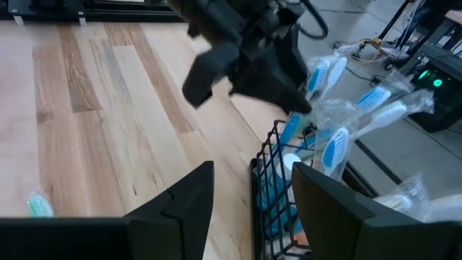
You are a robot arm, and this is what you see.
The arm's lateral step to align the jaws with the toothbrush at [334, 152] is six centimetres to the right.
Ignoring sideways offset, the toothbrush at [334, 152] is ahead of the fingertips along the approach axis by six centimetres.
